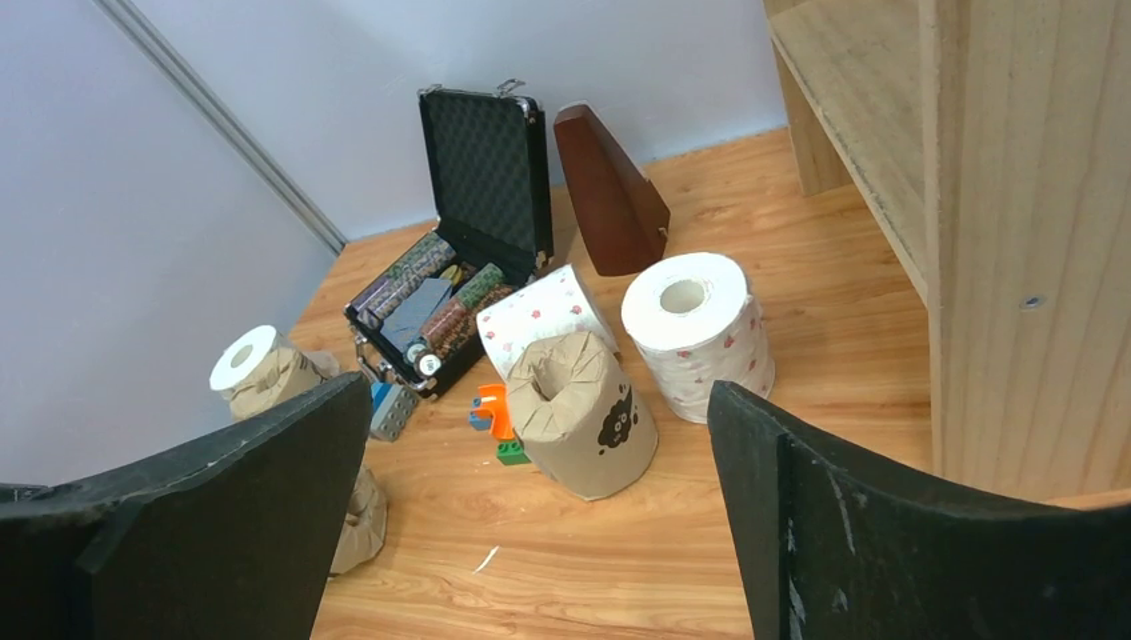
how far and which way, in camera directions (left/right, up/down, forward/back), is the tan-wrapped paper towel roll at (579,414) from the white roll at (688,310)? left by 9.7 centimetres / down by 8.2 centimetres / back by 5.0 centimetres
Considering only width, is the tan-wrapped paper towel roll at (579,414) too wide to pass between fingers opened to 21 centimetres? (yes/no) no
